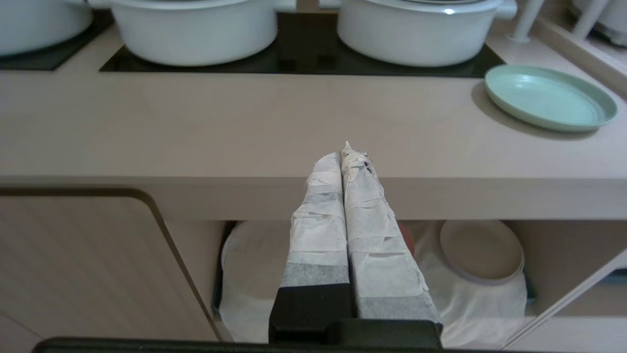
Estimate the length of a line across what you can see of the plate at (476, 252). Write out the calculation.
Real size ≈ 19.6 cm
Opposite edges: (443, 252), (522, 252)
Size in the image = 522 - 443 = 79 px
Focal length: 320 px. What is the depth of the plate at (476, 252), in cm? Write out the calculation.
Depth = focal length × real size / size in the image = 320 × 19.6 / 79 = 79.4 cm
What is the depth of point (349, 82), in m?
0.57
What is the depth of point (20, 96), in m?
0.51
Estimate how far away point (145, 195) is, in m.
0.41
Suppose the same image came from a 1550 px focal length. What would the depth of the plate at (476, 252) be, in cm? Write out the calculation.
Depth = focal length × real size / size in the image = 1550 × 19.6 / 79 = 384.6 cm
